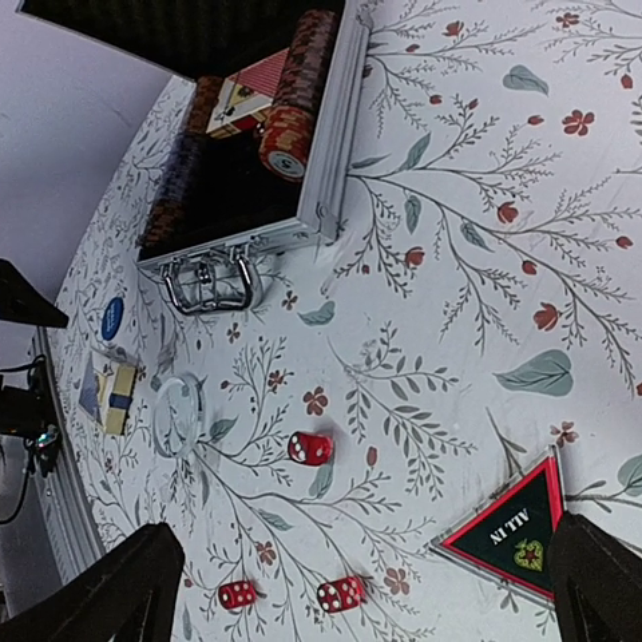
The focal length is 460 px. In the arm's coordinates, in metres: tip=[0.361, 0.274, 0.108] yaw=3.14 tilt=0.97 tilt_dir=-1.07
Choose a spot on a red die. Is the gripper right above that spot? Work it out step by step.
Red die: pixel (344, 594)
Where the gripper would land: (502, 515)
Gap right in the picture ~ -0.076 m
Gap up in the picture ~ -0.037 m
Picture right, in the arm's axes = (cos(yaw), sin(yaw)) = (cos(3.14), sin(3.14)) = (-1.000, 0.002)
Picture up, in the arm's axes = (-sin(yaw), cos(yaw)) = (-0.002, -1.000)
Move = gap right * picture right + gap up * picture up = -0.076 * (-1.000, 0.002) + (-0.037) * (-0.002, -1.000) = (0.076, 0.037) m
Target = tip + move = (0.361, 0.274) + (0.076, 0.037) = (0.437, 0.311) m
Length of the move = sqrt(0.076**2 + 0.037**2) = 0.085 m
Lined up (within 0.02 m)? 0.085 >= 0.02, so no
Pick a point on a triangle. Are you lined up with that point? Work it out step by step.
Triangle: pixel (504, 542)
Where the gripper would land: (502, 515)
Gap right in the picture ~ 0.000 m
Gap up in the picture ~ -0.011 m
Picture right, in the arm's axes = (cos(yaw), sin(yaw)) = (cos(3.14), sin(3.14)) = (-1.000, 0.002)
Picture up, in the arm's axes = (-sin(yaw), cos(yaw)) = (-0.002, -1.000)
Move = gap right * picture right + gap up * picture up = 0.000 * (-1.000, 0.002) + (-0.011) * (-0.002, -1.000) = (0.000, 0.011) m
Target = tip + move = (0.361, 0.274) + (0.000, 0.011) = (0.361, 0.285) m
Length of the move = sqrt(0.000**2 + 0.011**2) = 0.011 m
Lined up (within 0.02 m)? 0.011 < 0.02, so yes
